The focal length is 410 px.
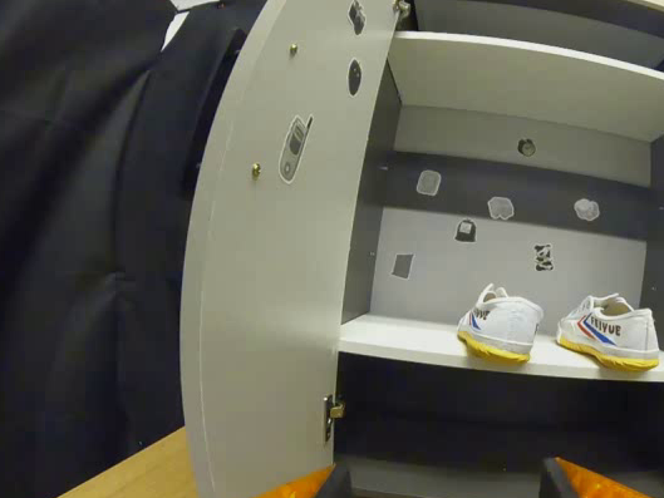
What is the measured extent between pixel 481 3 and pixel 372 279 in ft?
1.973

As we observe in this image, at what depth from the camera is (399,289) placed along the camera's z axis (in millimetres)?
707

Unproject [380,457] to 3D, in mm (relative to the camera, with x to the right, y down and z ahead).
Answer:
(59, 371, 555)

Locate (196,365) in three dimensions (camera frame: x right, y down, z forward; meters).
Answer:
(-0.077, 0.068, 0.204)

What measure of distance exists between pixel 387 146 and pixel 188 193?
58.4 centimetres

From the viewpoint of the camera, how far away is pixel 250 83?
0.215 m

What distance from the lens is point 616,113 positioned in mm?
519

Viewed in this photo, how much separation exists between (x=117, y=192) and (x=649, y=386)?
1225 mm

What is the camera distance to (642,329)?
322 mm

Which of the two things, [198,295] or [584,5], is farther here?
[584,5]

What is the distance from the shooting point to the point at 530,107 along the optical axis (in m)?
0.607

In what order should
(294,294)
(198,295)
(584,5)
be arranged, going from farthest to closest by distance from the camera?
(584,5) > (294,294) > (198,295)

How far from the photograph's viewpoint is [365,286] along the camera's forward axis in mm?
667

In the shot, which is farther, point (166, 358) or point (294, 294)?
point (166, 358)

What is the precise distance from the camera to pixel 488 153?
2.201 ft

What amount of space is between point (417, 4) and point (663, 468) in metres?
1.002

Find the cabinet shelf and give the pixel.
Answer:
(397,338)

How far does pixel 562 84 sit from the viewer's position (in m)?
0.495
